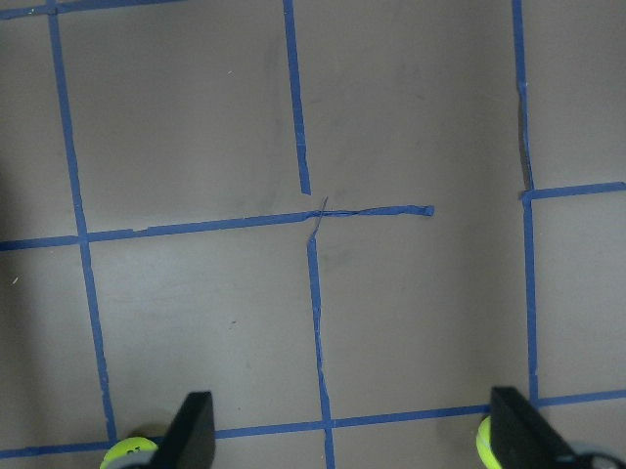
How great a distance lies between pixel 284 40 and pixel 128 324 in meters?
0.352

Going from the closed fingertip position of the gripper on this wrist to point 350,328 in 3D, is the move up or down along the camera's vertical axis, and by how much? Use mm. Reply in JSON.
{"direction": "down", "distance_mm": 46}

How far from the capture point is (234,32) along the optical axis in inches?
18.66

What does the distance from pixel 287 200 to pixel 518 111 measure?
268mm

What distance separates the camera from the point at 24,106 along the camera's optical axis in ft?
1.565

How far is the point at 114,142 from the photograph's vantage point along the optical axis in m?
0.483

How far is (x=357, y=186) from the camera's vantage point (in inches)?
19.45

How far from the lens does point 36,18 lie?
0.468 metres

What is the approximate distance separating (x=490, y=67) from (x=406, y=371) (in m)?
0.346

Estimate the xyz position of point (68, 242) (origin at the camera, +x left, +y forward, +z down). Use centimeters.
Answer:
(26.7, 49.3, 0.7)

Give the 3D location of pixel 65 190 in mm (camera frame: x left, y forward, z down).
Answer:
(268, 487, -50)

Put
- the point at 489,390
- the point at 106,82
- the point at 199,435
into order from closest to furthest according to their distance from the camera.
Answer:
the point at 199,435 → the point at 106,82 → the point at 489,390

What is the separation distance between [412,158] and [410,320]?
180 mm

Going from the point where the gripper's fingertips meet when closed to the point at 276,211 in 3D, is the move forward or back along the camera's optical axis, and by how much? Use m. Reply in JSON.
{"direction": "forward", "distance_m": 0.335}

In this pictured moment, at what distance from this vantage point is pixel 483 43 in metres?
0.481

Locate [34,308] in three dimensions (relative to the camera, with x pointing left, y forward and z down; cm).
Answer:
(30.8, 50.0, 8.0)

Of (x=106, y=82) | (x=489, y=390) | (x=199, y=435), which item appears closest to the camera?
(x=199, y=435)

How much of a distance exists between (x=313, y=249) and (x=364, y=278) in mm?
65

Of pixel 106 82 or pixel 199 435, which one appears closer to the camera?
pixel 199 435

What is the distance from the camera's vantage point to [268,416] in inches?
20.44

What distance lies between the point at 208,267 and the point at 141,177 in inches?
4.74

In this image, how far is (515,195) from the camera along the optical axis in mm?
499

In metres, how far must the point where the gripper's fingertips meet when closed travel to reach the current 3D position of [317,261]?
0.343

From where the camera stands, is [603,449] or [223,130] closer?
[223,130]

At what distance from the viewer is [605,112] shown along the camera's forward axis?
19.34 inches

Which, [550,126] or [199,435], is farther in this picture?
[550,126]

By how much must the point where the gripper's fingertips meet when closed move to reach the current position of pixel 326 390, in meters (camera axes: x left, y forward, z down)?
(-0.001, 0.357, 0.118)
